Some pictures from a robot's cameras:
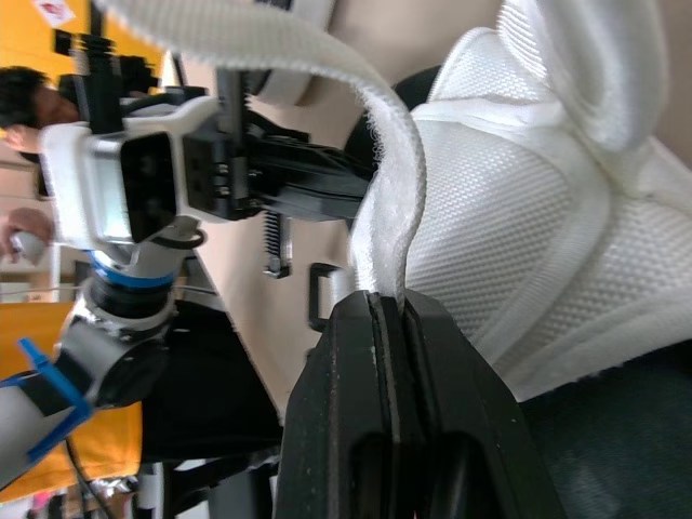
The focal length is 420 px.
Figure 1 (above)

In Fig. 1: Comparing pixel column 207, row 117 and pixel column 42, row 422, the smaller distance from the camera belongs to pixel column 207, row 117.
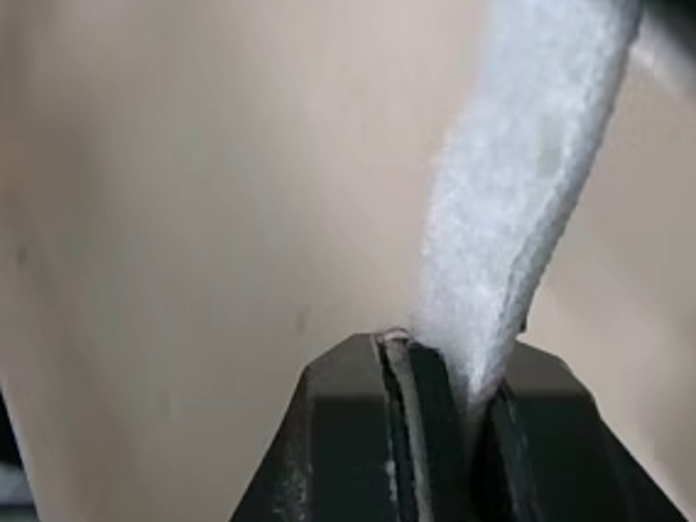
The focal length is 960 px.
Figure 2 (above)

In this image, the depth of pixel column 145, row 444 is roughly 17 cm.
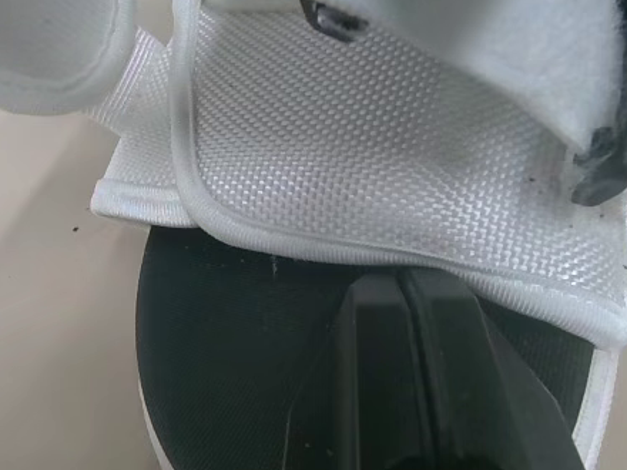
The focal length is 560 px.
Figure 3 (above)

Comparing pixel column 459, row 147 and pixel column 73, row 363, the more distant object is pixel column 73, row 363.
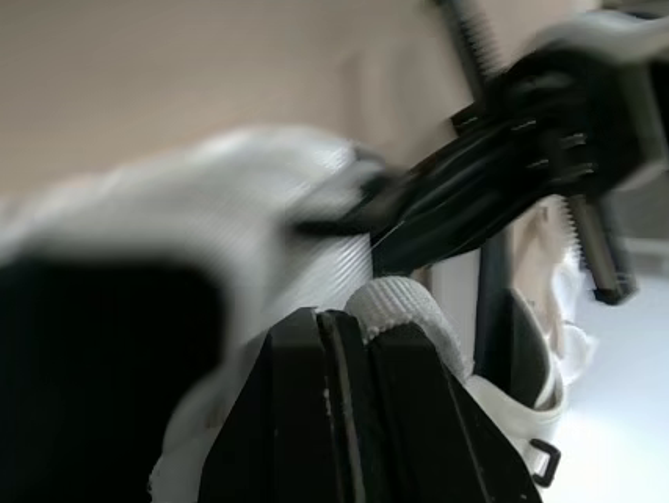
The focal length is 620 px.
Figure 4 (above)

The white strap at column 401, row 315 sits 9 cm from the camera.
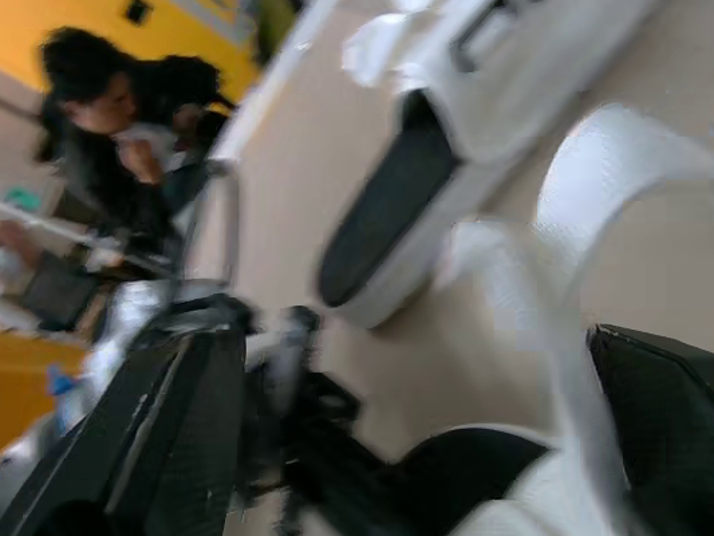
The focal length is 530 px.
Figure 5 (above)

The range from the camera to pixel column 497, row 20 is 21 cm.
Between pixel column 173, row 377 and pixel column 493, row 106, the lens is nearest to pixel column 173, row 377.
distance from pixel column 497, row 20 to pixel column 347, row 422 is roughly 18 cm
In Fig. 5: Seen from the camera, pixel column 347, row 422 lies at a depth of 22 cm.
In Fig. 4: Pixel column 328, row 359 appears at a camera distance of 7 cm.
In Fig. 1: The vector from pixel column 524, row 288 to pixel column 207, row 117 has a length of 17 cm.
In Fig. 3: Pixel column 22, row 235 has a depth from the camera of 18 cm.
